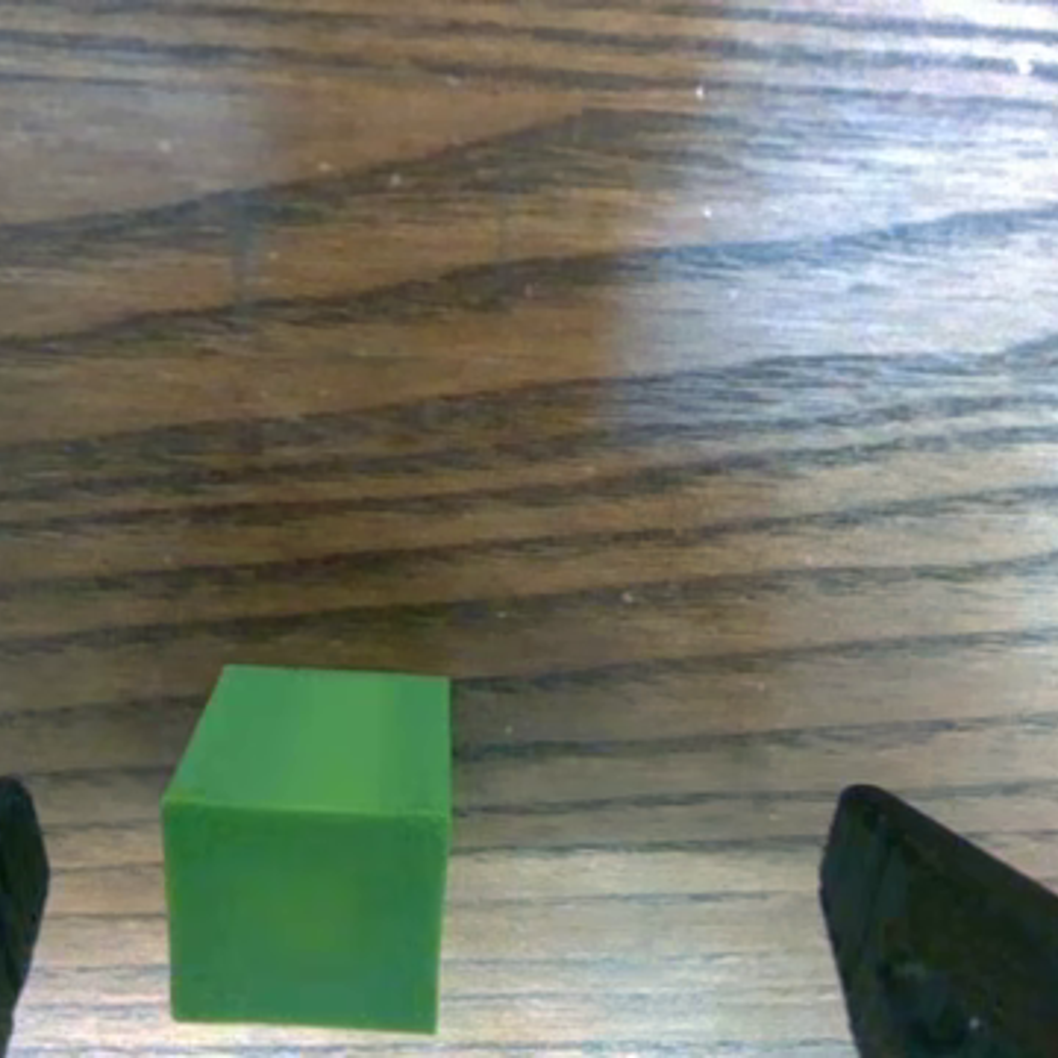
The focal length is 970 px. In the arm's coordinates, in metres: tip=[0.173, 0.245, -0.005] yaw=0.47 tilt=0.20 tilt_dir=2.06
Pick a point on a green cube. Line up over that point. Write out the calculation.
Green cube: pixel (307, 847)
Spot straight below the gripper: (439, 834)
Error right in the picture: about -0.012 m
Error up in the picture: about 0.008 m
Picture right, in the arm's axes = (cos(yaw), sin(yaw)) = (cos(0.47), sin(0.47)) = (0.892, 0.453)
Picture up, in the arm's axes = (-sin(yaw), cos(yaw)) = (-0.453, 0.892)
Move = error right * picture right + error up * picture up = -0.012 * (0.892, 0.453) + 0.008 * (-0.453, 0.892) = (-0.014, 0.002) m
Target = tip + move = (0.173, 0.245) + (-0.014, 0.002) = (0.159, 0.247) m
Distance to move = sqrt((-0.014)^2 + 0.002^2) = 0.014 m
Lined up before moving (within 0.02 m)? 0.014 < 0.02, so yes
